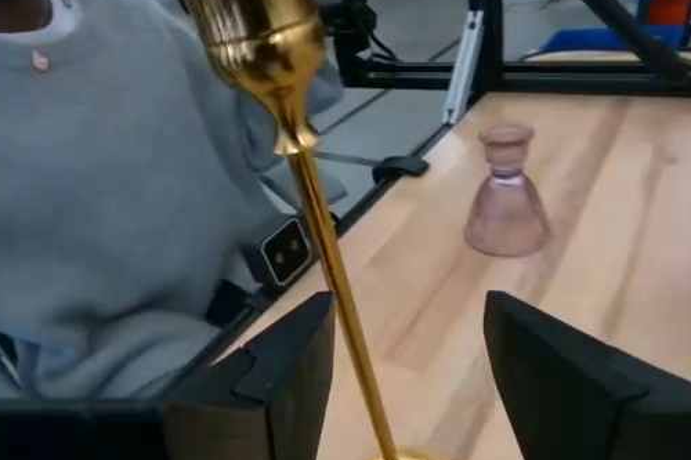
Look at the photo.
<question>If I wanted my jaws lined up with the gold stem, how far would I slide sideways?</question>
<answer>left by 0.4 cm</answer>
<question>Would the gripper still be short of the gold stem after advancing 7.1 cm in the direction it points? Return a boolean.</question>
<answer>false</answer>
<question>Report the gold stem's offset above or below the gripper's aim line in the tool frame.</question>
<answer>down by 7.4 cm</answer>
